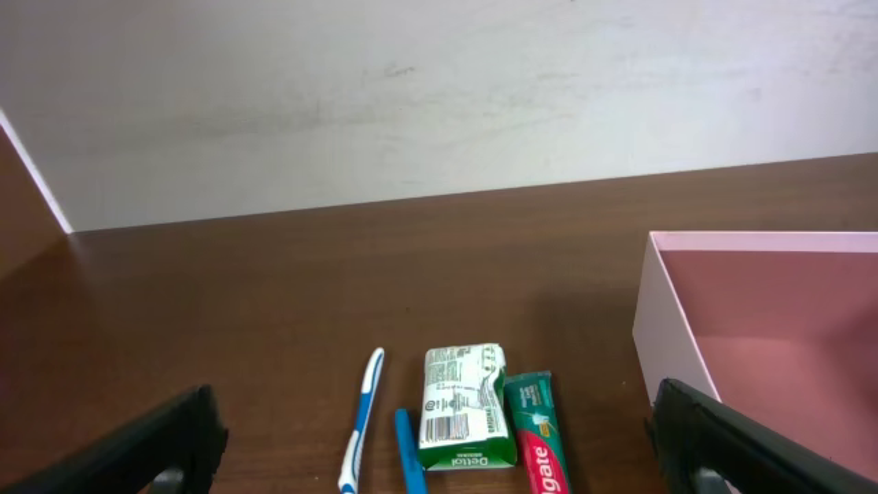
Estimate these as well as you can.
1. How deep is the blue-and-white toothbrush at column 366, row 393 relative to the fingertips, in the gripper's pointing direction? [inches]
Still 6.4 inches.
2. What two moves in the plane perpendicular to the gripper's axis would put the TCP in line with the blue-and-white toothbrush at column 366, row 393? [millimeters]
Shift 51 millimeters left and 155 millimeters down.
